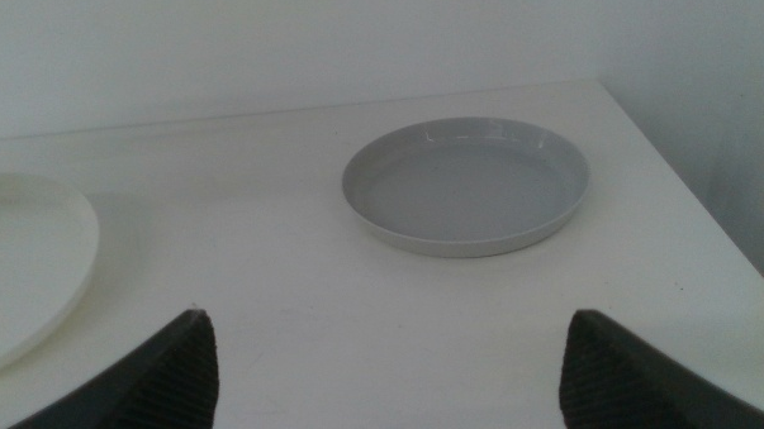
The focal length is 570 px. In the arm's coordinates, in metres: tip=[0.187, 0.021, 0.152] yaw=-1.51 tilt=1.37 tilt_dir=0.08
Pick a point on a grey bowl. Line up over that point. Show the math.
Grey bowl: at (468, 181)
Where the gripper would land: below the image
Gap right in the image ≈ 0.065 m
Gap up in the image ≈ 0.313 m
Image right, in the arm's axes = (cos(yaw), sin(yaw)) = (cos(-1.51), sin(-1.51)) = (0.061, -0.998)
Image up, in the arm's axes = (-sin(yaw), cos(yaw)) = (0.998, 0.061)
Move = gap right × image right + gap up × image up = 0.065 × (0.061, -0.998) + 0.313 × (0.998, 0.061) = (0.316, -0.046) m
Goal = tip + move = (0.187, 0.021) + (0.316, -0.046) = (0.503, -0.025) m
Distance to move = √(0.316² + (-0.046)²) = 0.319 m
Already lined up (within 0.02 m)? 0.319 ≥ 0.02, so no
